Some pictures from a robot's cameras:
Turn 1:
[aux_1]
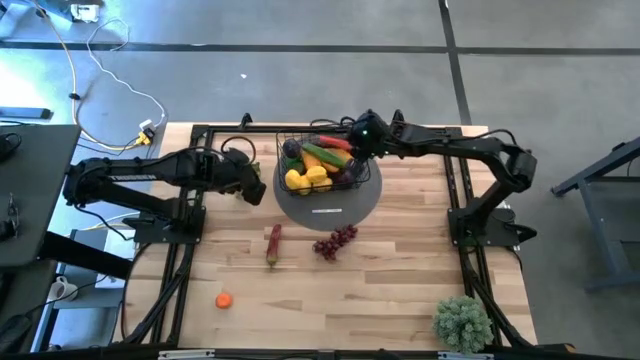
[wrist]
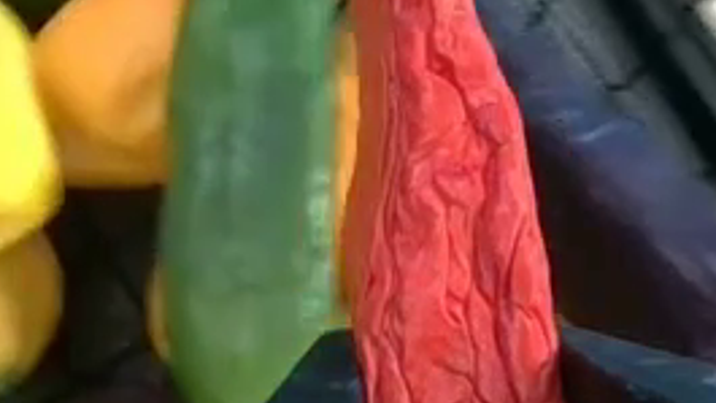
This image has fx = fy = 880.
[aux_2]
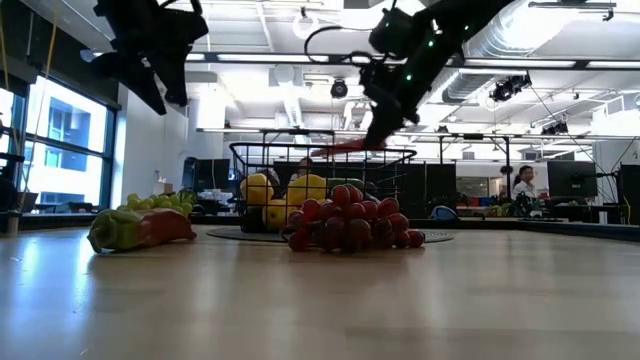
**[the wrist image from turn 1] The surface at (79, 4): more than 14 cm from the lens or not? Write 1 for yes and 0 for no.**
1

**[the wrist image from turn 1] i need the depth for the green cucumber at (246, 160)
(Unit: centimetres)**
Around 16.3 cm.

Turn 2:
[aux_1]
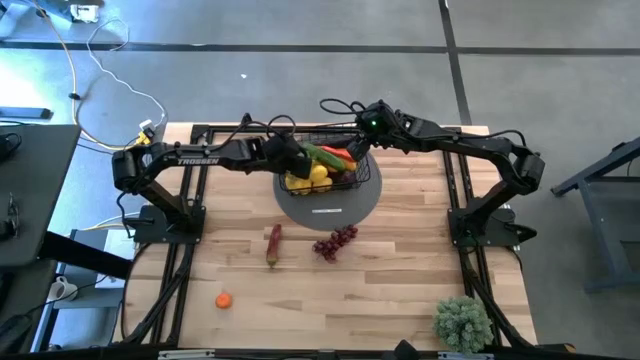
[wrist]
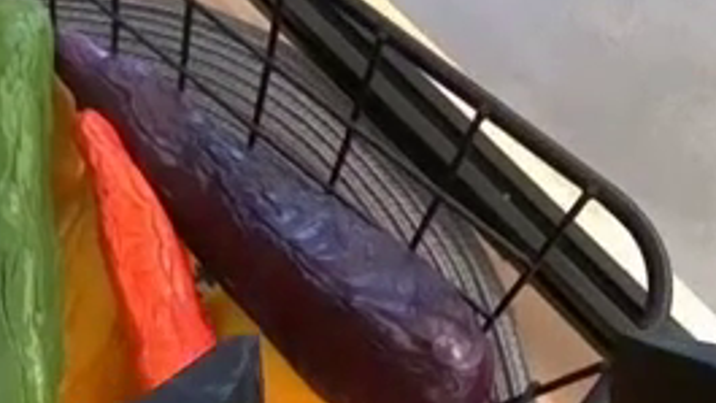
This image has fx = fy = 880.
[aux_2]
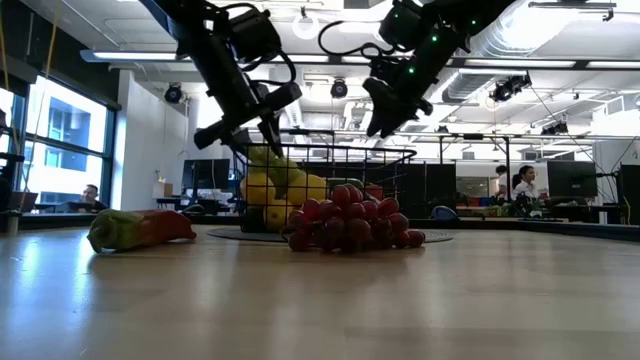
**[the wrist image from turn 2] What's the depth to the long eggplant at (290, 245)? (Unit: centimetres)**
Looks like 22.7 cm.

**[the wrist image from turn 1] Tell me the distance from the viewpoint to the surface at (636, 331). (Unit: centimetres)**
18.7 cm.

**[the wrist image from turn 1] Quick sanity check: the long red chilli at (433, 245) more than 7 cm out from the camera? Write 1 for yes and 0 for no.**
1

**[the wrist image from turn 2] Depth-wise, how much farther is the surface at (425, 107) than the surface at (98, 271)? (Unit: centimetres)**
8.7 cm behind.

